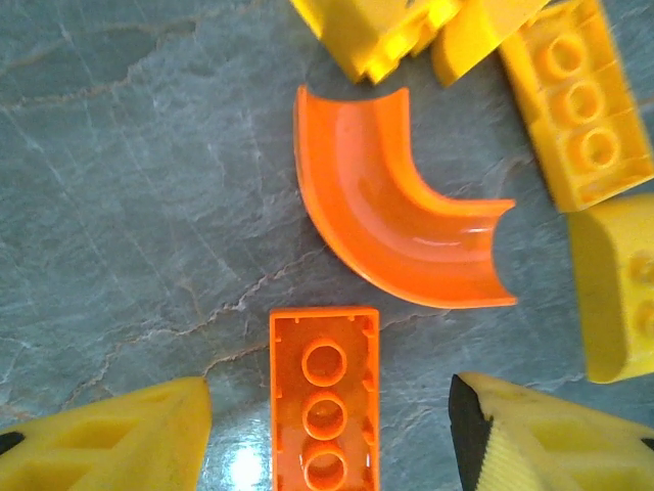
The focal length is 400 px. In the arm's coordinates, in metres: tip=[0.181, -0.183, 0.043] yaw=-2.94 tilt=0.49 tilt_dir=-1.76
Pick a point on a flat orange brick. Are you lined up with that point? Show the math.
Flat orange brick: pixel (324, 409)
Where the gripper would land: (312, 365)
Error right in the image ~ 0.003 m
Error up in the image ~ -0.015 m
Image right, in the arm's axes = (cos(yaw), sin(yaw)) = (cos(-2.94), sin(-2.94)) = (-0.980, -0.200)
Image up, in the arm's axes = (-sin(yaw), cos(yaw)) = (0.200, -0.980)
Move = error right * image right + error up * image up = 0.003 * (-0.980, -0.200) + (-0.015) * (0.200, -0.980) = (-0.006, 0.014) m
Target = tip + move = (0.181, -0.183) + (-0.006, 0.014) = (0.175, -0.169) m
Length of the move = sqrt((-0.006)**2 + 0.014**2) = 0.015 m
Lined up (within 0.02 m)? 0.015 < 0.02, so yes
